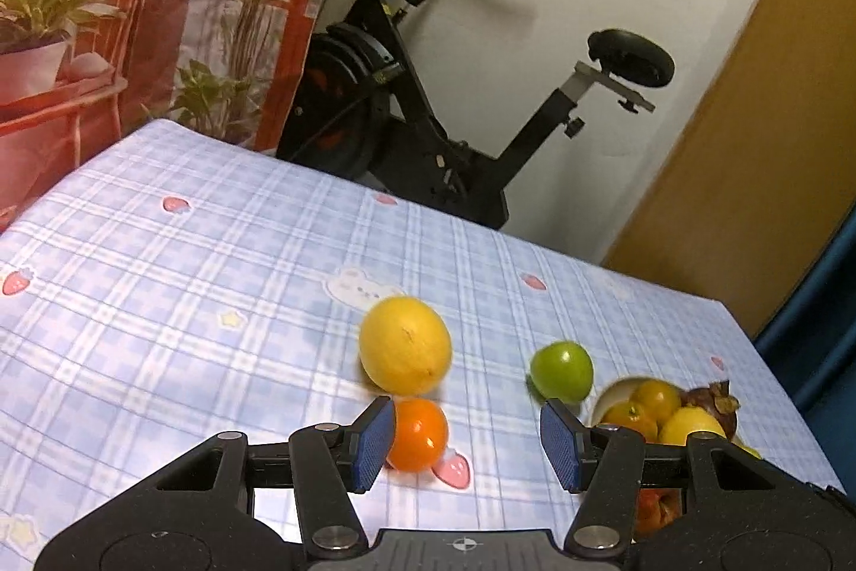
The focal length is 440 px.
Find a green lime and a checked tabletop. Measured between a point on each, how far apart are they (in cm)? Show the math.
Green lime: at (560, 373), depth ≈ 29.7 cm
Checked tabletop: at (178, 316), depth ≈ 23.3 cm
Difference in the image plane ≈ 24.8 cm
Depth difference = 29.7 - 23.3 = 6.4 cm
Straight-line distance = √(difference in the image plane² + depth difference²) = √(24.8² + 6.4²) = 25.6 cm
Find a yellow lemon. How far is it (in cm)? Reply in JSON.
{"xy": [404, 346], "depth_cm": 23.4}
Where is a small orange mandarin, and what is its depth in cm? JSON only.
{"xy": [416, 435], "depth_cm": 21.0}
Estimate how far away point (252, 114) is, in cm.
90.5
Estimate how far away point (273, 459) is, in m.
0.093
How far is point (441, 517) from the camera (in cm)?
21.2
